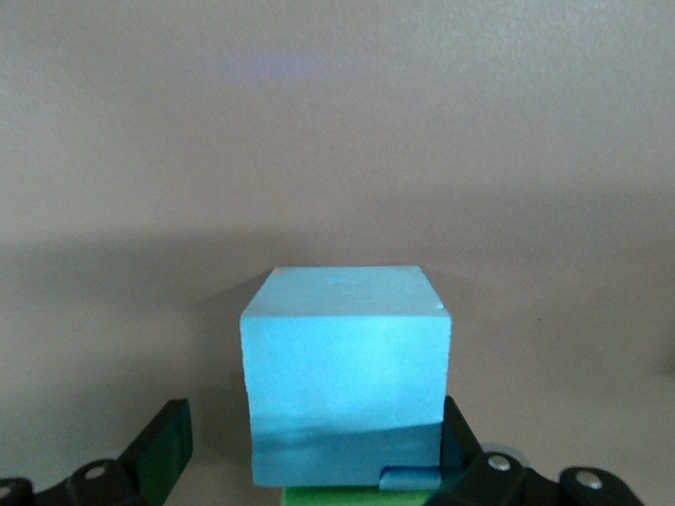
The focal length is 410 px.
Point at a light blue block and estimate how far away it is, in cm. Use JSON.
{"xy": [345, 345], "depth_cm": 12.2}
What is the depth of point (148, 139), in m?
0.156
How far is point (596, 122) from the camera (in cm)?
15.7
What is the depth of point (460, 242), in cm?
17.0
